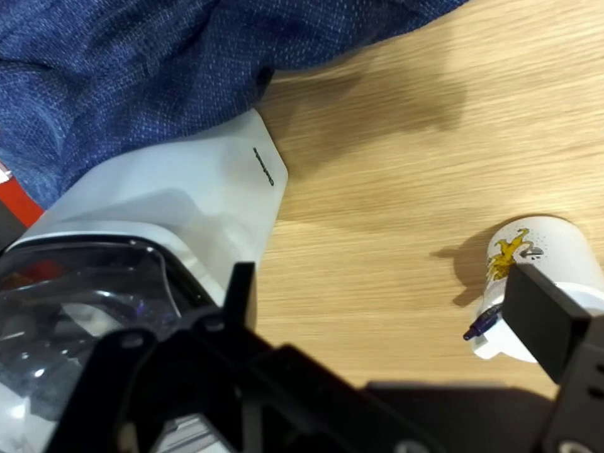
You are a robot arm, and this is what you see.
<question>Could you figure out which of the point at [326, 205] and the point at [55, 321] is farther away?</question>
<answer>the point at [326, 205]</answer>
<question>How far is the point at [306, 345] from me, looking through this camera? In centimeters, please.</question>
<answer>60 cm</answer>
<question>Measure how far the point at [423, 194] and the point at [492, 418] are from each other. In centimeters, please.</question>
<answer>33 cm</answer>
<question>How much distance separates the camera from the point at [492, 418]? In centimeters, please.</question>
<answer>9 cm</answer>
